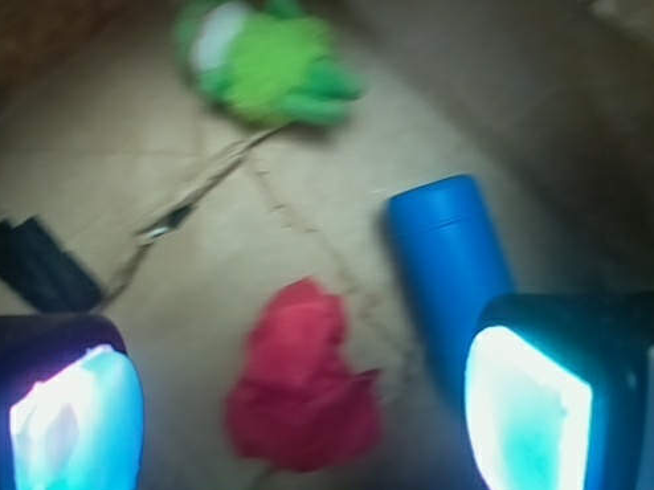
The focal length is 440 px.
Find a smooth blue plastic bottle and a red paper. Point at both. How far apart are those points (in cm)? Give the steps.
Smooth blue plastic bottle: at (450, 260), depth ≈ 14.2 cm
Red paper: at (303, 386), depth ≈ 12.4 cm
Gap in the image plane ≈ 5.9 cm
Depth gap = 14.2 − 12.4 = 1.8 cm
Straight-line distance = √(gap in the image plane² + depth gap²) = √(5.9² + 1.8²) = 6.2 cm
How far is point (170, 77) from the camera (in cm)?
19.0
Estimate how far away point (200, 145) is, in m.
0.182
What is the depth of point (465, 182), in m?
0.144
